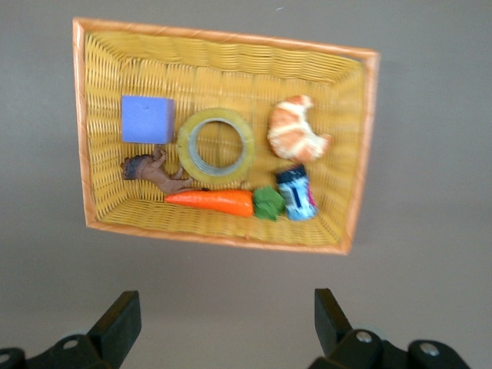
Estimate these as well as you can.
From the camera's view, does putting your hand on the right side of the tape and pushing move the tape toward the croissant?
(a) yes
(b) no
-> b
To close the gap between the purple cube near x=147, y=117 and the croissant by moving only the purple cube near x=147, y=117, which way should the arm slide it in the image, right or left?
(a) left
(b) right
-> b
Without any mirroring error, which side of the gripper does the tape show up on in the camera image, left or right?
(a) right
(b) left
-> b
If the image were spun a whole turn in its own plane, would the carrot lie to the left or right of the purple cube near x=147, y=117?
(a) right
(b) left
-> a
